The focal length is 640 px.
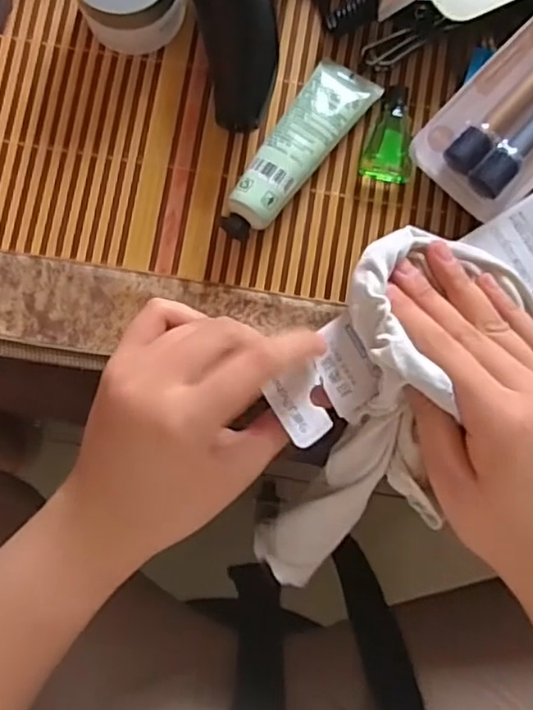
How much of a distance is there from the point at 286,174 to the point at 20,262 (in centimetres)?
14.2

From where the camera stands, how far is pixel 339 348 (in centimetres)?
31.7

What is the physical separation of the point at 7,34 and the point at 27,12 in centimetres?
1.6

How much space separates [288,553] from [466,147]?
228 millimetres

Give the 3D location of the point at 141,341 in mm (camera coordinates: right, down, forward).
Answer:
(-58, -7, 301)

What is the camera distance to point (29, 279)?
12.62 inches

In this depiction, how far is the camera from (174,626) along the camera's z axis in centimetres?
50.3

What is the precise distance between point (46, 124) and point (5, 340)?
0.115m

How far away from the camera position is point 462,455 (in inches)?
11.54

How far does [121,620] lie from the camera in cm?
49.0

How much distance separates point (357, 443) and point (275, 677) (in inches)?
7.96

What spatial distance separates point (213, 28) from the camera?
29.4 cm

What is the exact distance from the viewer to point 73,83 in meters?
0.327

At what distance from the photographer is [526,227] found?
0.325 metres

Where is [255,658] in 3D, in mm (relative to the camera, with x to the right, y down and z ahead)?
(-8, 198, 458)

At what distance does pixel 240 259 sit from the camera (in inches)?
12.94

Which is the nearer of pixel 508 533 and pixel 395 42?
pixel 508 533

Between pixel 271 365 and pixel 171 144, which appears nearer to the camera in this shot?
pixel 271 365

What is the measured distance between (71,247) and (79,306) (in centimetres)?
3.1

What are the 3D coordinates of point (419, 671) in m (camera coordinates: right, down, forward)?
(0.106, 0.218, 0.486)

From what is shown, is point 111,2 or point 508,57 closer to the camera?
point 111,2
